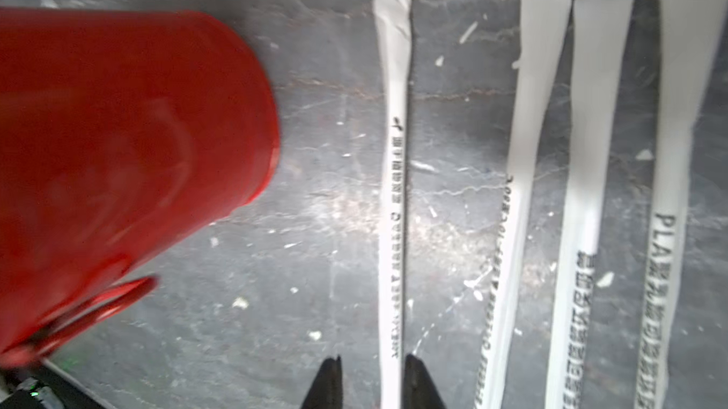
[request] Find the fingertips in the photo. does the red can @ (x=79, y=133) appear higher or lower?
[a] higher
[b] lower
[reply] a
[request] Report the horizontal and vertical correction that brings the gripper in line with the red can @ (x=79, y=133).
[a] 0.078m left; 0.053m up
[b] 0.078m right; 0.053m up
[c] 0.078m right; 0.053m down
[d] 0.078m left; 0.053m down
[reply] a
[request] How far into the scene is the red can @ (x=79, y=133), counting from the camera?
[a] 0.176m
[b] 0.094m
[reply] b
